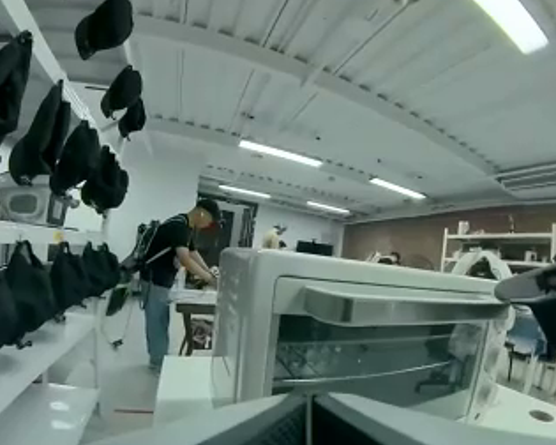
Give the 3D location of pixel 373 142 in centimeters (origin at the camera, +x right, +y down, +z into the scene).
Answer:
(135.9, -120.1, 372.8)

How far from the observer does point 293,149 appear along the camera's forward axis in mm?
4487

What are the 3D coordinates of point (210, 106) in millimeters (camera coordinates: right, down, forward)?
(-898, -1547, 3492)

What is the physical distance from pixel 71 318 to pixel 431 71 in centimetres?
325.8

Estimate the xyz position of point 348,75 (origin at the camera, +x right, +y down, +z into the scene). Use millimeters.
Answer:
(677, -1510, 2532)

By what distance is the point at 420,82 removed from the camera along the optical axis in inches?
91.90

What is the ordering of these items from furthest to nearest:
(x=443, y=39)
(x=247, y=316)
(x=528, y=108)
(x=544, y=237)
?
1. (x=544, y=237)
2. (x=528, y=108)
3. (x=443, y=39)
4. (x=247, y=316)

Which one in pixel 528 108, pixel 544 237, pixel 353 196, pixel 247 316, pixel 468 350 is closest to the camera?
pixel 247 316

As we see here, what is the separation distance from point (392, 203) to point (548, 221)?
2751 mm

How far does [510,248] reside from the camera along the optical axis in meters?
3.373

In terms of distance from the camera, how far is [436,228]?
4474mm

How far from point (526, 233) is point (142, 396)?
5.075 metres

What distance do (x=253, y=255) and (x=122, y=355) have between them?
2.517m

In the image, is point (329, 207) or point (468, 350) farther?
point (329, 207)

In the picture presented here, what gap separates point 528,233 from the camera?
305.9 centimetres

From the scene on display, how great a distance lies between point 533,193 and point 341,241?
12.147ft

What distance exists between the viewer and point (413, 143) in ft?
11.420

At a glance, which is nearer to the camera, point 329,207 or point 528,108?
point 528,108

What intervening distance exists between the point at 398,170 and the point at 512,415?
4641mm

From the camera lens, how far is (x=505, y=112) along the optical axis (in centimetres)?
227.6

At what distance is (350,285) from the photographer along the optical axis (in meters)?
0.235

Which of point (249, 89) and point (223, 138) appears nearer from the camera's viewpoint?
point (249, 89)

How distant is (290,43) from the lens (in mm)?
2243
